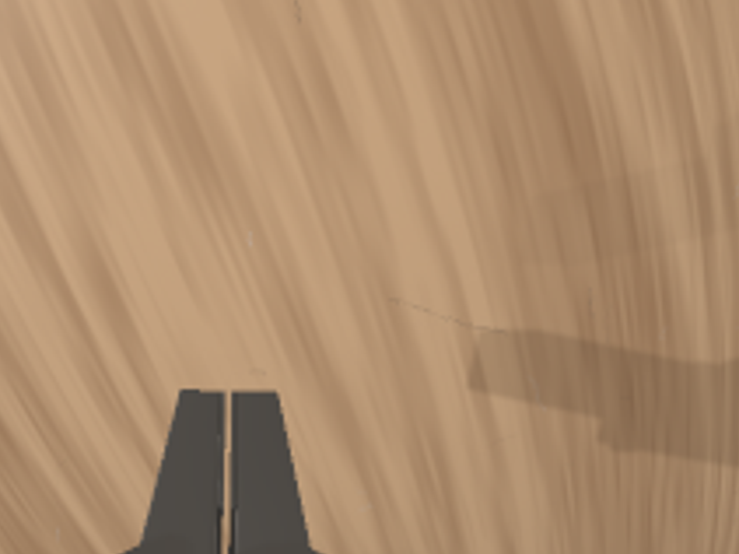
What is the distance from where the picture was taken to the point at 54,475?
14.2cm

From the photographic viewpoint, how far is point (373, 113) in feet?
0.388

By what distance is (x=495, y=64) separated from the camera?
11.7 cm

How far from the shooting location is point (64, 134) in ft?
0.367

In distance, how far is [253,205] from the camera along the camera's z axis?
0.400ft

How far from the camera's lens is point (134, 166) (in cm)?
11.6

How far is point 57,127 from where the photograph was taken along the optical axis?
0.365 feet

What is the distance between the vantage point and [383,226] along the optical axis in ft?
0.416

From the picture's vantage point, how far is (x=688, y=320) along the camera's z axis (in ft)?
0.477
